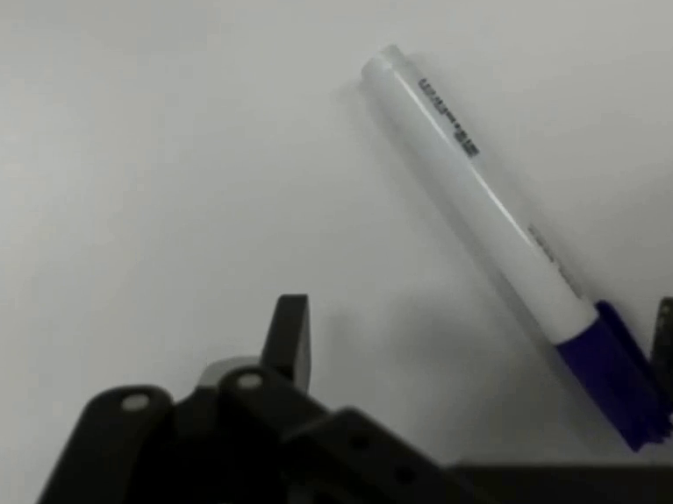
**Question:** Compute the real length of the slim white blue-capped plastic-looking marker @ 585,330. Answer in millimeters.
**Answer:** 133 mm.

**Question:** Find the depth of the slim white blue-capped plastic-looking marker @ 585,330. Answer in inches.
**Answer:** 6.9 in.

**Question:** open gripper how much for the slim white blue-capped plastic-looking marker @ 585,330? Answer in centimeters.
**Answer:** 1.7 cm.

